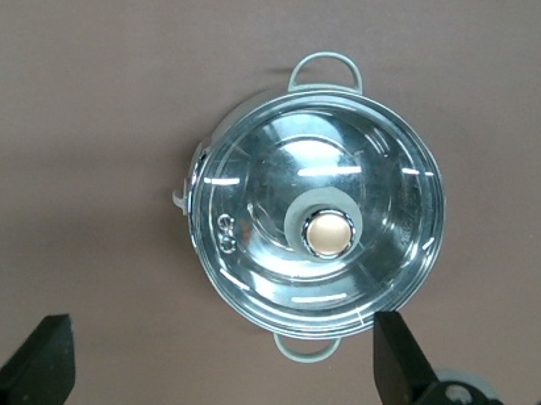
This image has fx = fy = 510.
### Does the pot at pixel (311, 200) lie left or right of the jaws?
Going by the photo, right.

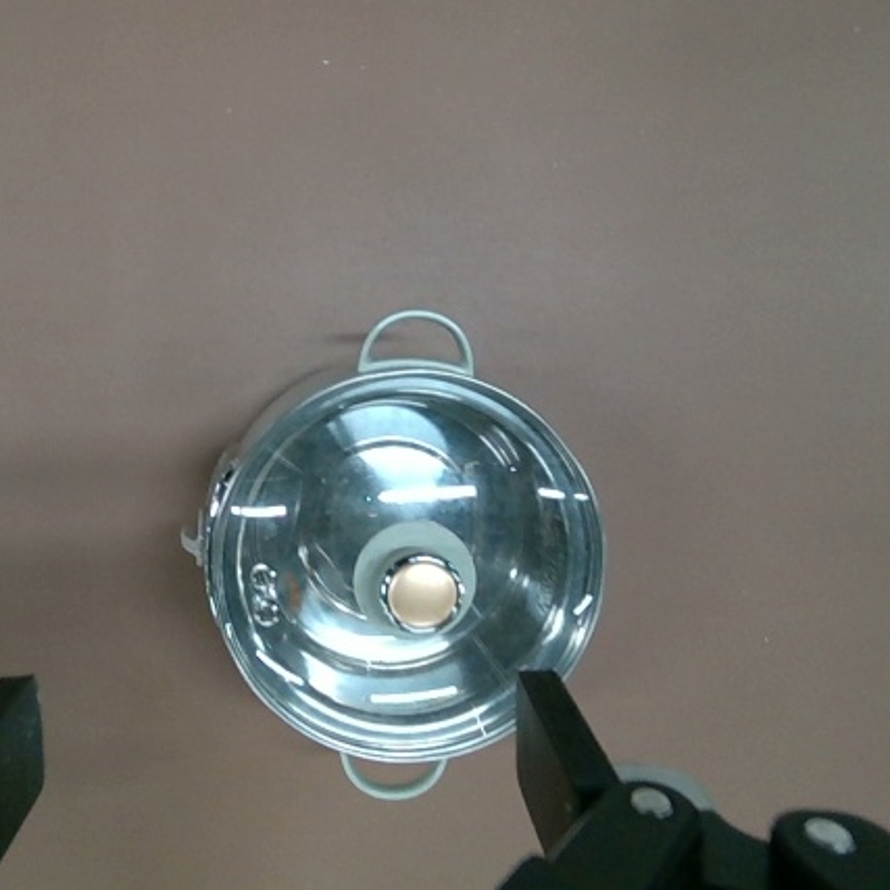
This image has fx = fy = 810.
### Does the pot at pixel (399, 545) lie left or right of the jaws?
Going by the photo, right.

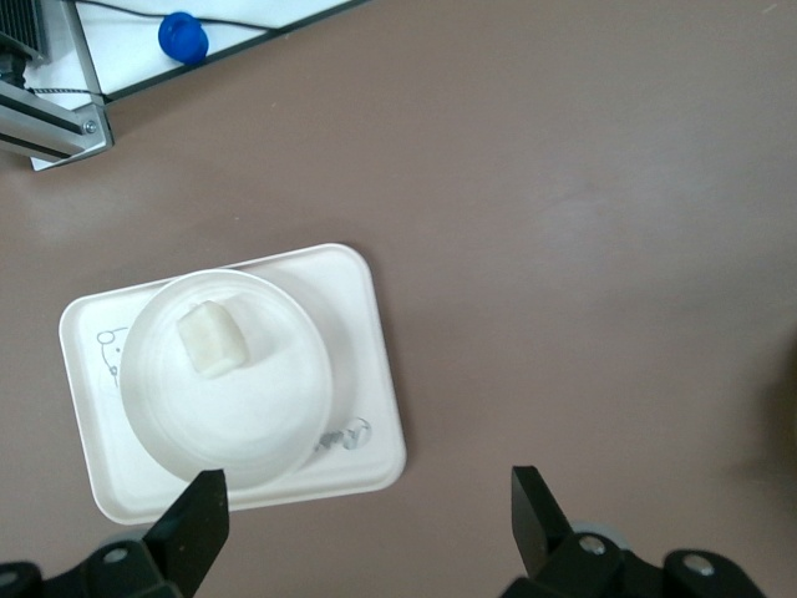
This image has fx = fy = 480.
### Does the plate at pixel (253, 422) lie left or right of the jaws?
Going by the photo, left.

